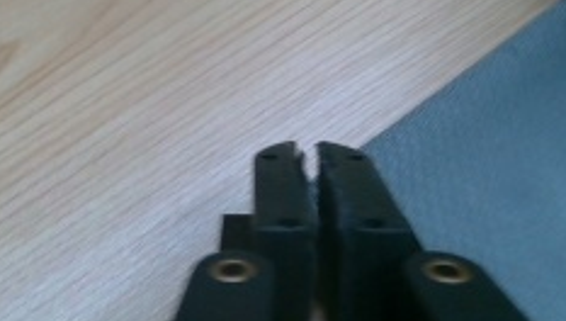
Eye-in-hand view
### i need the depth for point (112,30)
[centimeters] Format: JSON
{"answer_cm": 15.1}

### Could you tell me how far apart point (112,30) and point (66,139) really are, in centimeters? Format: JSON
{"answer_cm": 3.7}

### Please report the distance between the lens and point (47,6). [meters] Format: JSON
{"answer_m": 0.154}

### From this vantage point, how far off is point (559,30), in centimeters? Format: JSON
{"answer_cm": 14.0}

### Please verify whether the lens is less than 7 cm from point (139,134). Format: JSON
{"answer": false}

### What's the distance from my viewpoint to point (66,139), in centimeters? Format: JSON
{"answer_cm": 13.4}

